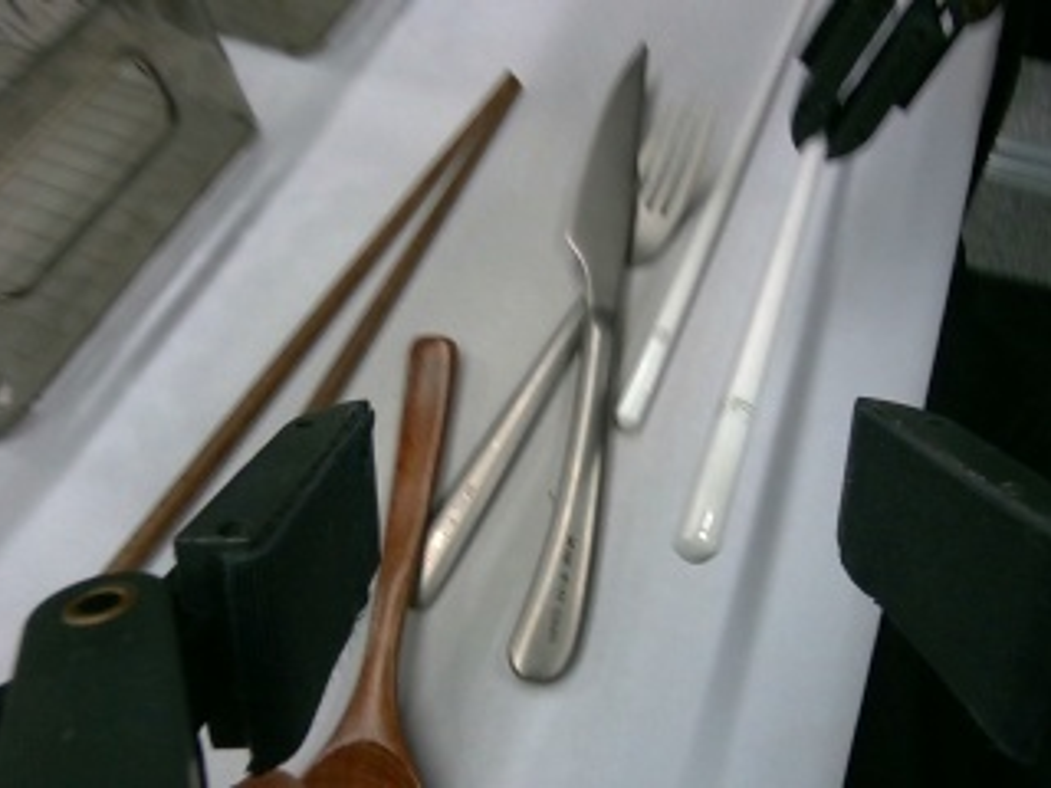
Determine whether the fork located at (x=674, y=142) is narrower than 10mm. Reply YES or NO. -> NO.
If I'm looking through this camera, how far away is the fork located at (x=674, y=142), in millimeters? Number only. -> 275
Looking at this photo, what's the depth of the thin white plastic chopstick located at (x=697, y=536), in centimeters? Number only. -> 20.6
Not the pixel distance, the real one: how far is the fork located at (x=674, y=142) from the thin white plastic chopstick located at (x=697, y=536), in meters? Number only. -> 0.155
